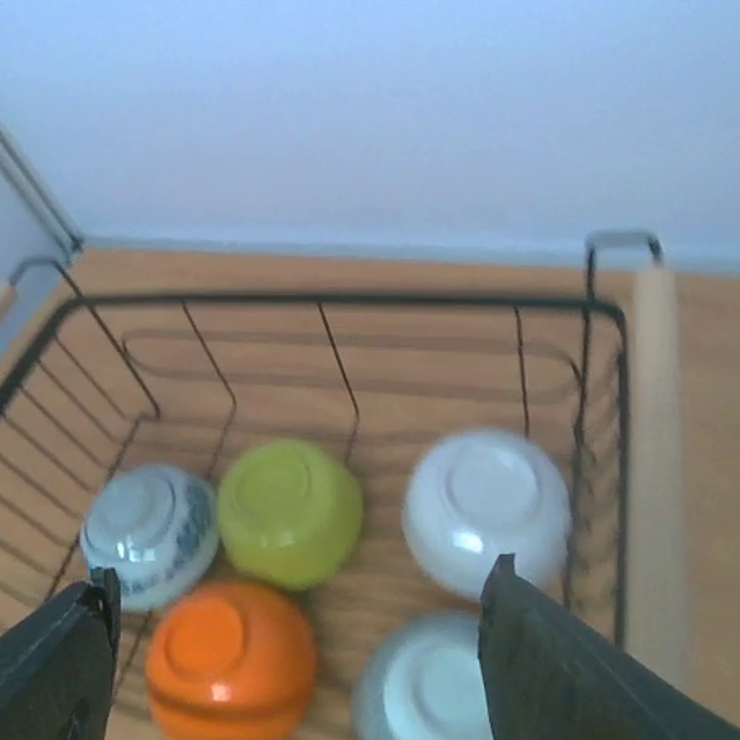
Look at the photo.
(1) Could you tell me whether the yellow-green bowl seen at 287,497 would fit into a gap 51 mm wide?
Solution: No.
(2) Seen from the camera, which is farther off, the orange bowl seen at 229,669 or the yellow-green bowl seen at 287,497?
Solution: The yellow-green bowl, by depth.
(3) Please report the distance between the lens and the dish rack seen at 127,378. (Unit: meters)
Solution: Estimated at 0.686 m.
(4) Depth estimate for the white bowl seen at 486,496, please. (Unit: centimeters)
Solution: It's about 38.9 cm away.
